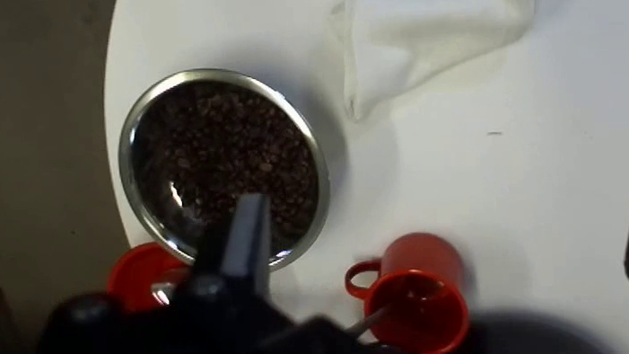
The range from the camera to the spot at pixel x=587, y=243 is 24.4 inches.
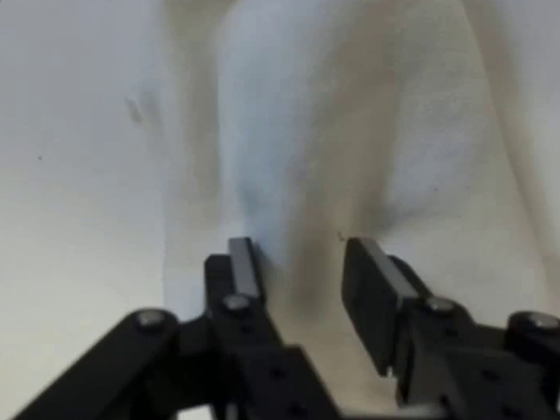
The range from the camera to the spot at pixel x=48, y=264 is 9.3 inches.
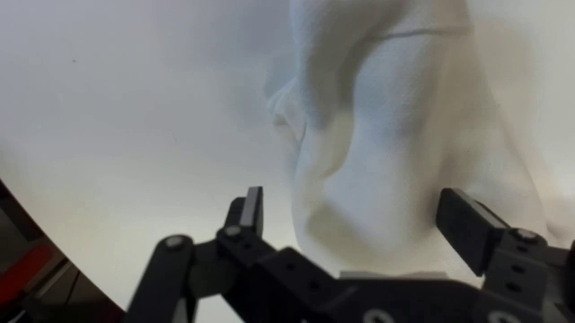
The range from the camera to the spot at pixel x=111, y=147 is 8.3 inches.
